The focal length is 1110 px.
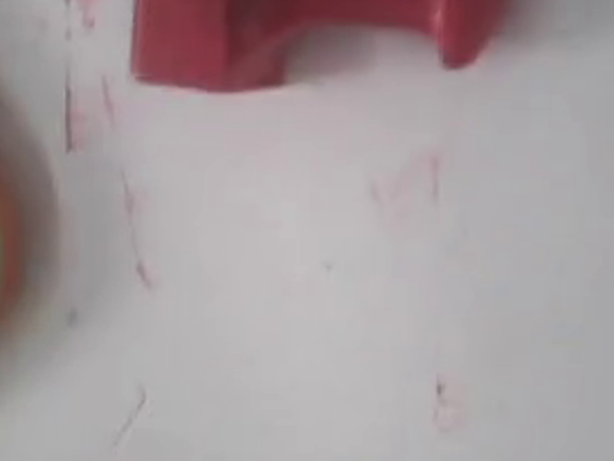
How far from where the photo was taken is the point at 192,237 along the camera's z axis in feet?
0.65

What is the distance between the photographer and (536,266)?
16.8 cm

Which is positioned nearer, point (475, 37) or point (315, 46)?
point (475, 37)

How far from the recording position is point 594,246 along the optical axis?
0.537 ft

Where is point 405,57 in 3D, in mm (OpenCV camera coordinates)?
(15, -27, 175)

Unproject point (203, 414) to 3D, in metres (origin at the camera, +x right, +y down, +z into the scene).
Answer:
(-0.019, 0.034, 0.201)

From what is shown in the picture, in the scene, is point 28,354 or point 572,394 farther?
point 28,354

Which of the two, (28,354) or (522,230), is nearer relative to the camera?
(522,230)

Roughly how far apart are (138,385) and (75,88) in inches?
2.25

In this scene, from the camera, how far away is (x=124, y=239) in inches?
8.09

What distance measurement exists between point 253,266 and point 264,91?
30 millimetres

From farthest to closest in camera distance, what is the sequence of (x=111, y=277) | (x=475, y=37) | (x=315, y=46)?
(x=111, y=277) → (x=315, y=46) → (x=475, y=37)

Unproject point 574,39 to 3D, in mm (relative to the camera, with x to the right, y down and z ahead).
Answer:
(37, -27, 162)

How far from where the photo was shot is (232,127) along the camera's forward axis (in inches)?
7.53

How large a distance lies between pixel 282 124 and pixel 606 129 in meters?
0.05

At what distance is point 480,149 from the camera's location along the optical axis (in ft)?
0.56

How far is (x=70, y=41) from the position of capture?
0.678ft

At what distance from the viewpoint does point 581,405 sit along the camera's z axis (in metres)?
0.17

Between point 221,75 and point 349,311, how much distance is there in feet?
0.15

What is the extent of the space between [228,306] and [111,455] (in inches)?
1.68

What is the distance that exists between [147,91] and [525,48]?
0.226ft

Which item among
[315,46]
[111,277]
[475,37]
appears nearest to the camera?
[475,37]

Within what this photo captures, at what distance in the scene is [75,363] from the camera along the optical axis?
21.5cm
